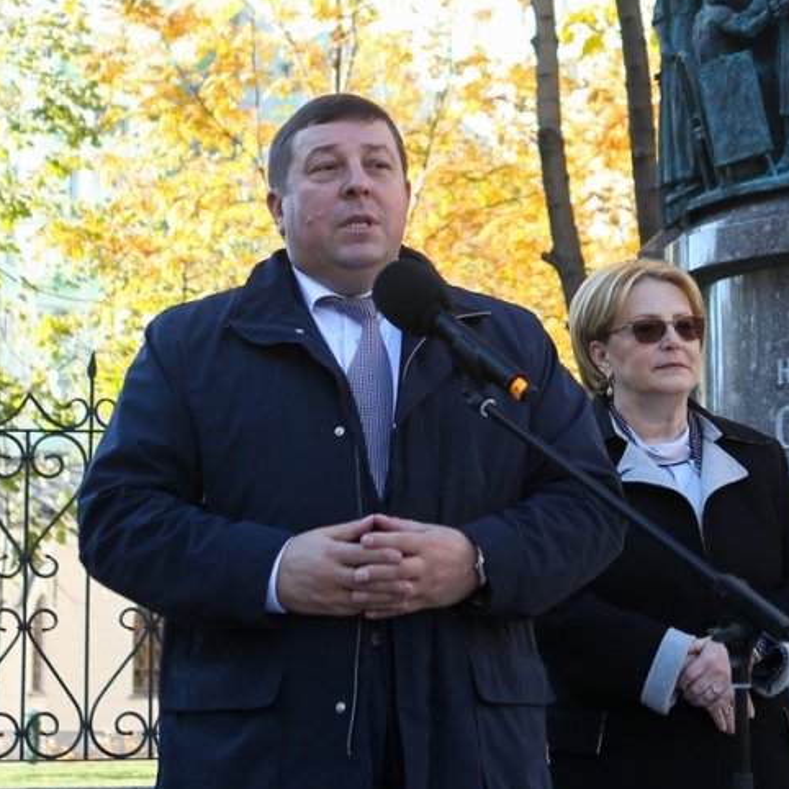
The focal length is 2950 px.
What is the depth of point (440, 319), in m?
4.28
